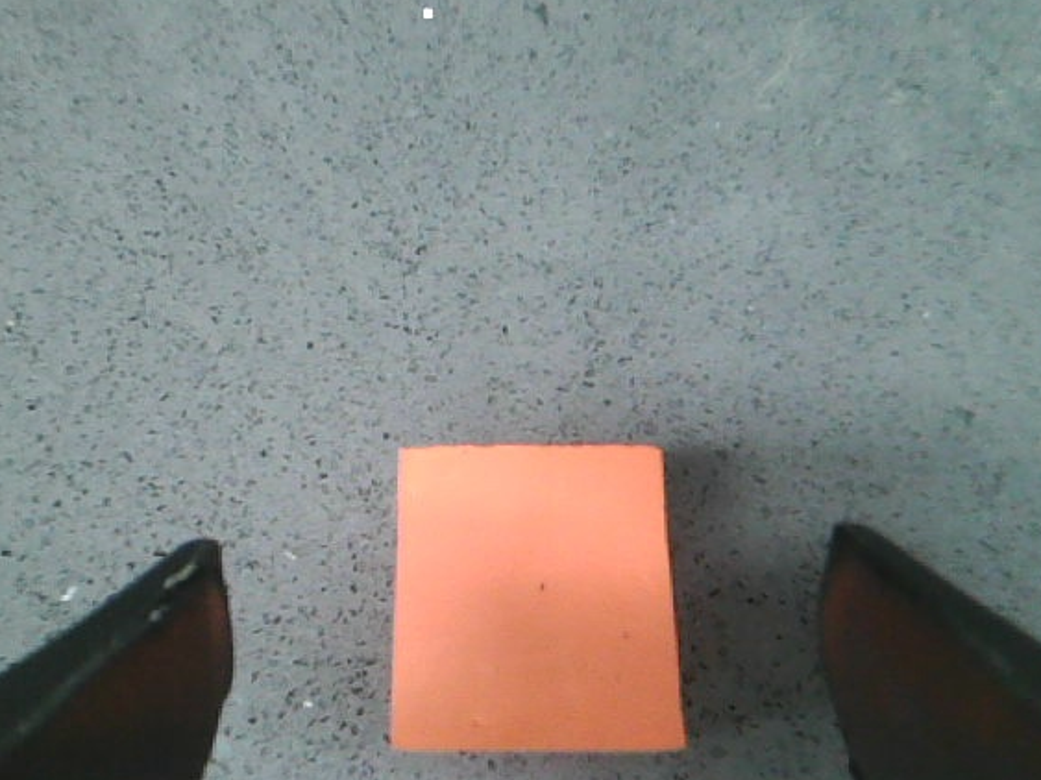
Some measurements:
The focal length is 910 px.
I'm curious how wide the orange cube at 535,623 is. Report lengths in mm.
It's about 58 mm across.
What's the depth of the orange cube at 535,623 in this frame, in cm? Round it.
I'd say 19 cm.
